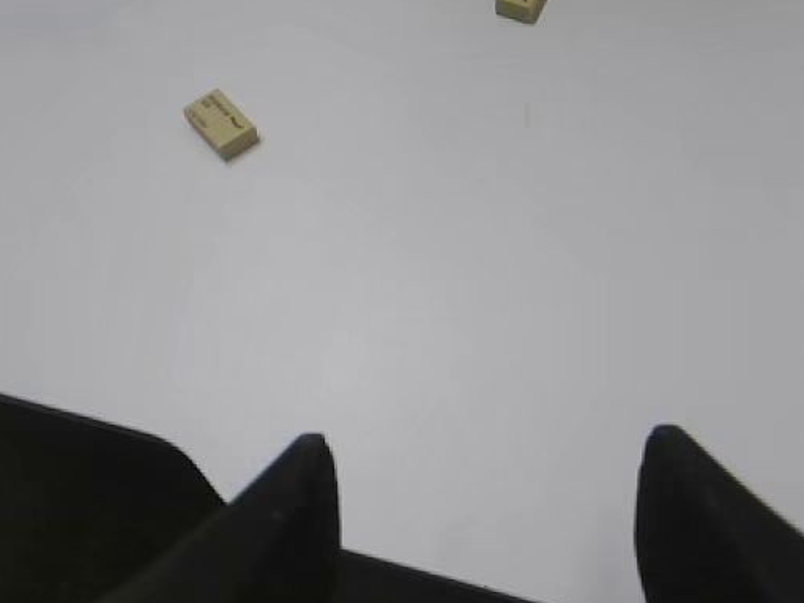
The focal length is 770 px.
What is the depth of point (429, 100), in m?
0.402
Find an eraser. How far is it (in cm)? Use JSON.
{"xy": [215, 117], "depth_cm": 38.0}
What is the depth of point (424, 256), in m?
0.363
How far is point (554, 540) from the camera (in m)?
0.311
